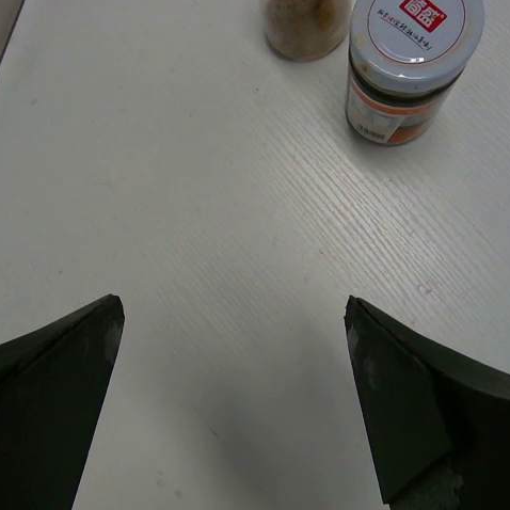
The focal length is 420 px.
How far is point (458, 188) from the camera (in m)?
0.277
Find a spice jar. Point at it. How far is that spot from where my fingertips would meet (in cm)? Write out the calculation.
Where the fingertips would meet: at (233, 306), depth ≈ 14.9 cm
Spice jar: at (413, 45), depth ≈ 19.6 cm
Forward = object depth - fingertip depth = 19.6 - 14.9 = 4.7 cm
Right of the fingertips ≈ 8.3 cm
Down from the fingertips ≈ -11.8 cm
Straight-line distance = √(forward² + right² + down²) = √(4.7² + 8.3² + (-11.8)²) = 15.2 cm
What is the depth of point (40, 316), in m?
0.331
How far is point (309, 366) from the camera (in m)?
0.288
